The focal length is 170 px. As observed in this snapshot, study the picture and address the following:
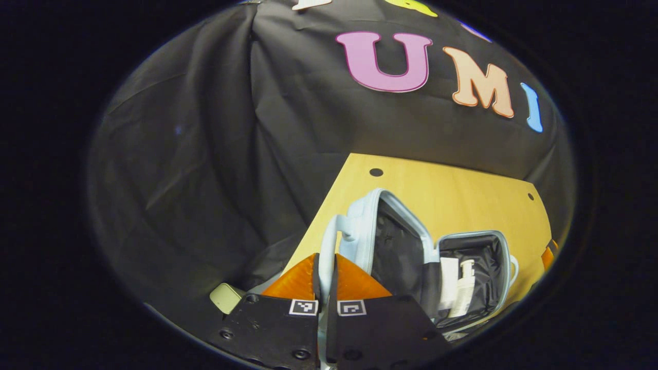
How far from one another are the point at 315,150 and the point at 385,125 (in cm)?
36.2

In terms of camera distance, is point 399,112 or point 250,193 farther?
point 250,193

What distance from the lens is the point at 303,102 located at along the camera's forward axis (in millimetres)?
617

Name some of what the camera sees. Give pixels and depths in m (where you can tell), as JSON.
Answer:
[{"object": "white bottle", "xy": [464, 288]}, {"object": "lid", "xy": [396, 247]}, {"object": "tray", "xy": [486, 277]}, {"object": "table", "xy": [442, 190], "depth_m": 0.505}]

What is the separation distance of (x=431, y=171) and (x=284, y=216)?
79.8 cm

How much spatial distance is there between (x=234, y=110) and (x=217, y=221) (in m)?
0.521

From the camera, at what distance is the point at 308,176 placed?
884mm

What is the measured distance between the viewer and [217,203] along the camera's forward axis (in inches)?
21.47

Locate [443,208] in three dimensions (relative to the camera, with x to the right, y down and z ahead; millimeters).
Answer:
(381, 80, 442)

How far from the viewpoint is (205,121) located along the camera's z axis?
42.1cm

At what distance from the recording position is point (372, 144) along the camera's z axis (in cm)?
68.5

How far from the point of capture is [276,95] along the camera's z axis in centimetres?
60.1

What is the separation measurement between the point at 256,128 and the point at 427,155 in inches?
30.98

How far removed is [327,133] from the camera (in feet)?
2.331

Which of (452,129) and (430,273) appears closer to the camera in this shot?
(430,273)

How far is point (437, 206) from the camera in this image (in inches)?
17.84

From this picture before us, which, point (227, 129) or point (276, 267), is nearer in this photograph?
point (227, 129)

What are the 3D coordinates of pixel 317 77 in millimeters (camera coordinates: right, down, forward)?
(-41, -489, 514)
